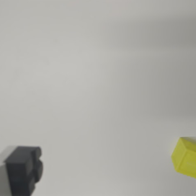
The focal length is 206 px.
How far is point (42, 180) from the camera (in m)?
0.512
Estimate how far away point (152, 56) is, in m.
0.426
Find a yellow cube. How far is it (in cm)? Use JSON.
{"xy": [188, 157], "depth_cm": 42.4}
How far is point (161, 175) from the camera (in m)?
0.498
